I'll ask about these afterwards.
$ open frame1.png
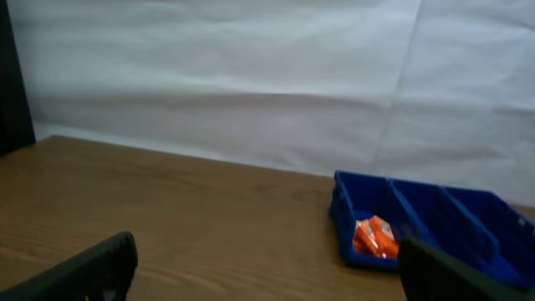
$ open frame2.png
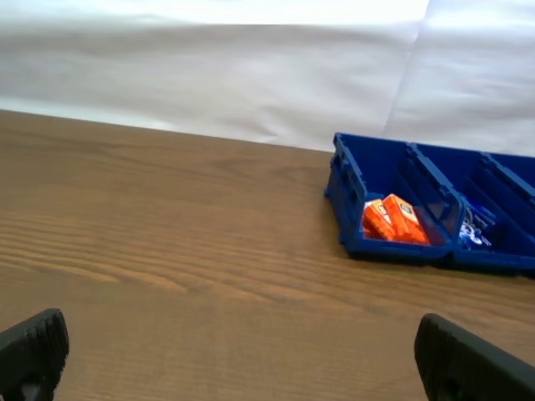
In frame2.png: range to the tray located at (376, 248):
0.372 metres
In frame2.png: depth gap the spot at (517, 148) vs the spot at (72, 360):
0.381 metres
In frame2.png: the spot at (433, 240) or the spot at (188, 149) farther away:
the spot at (188, 149)
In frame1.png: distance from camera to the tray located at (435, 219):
0.484 metres
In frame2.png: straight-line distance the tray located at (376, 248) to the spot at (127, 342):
0.247 metres
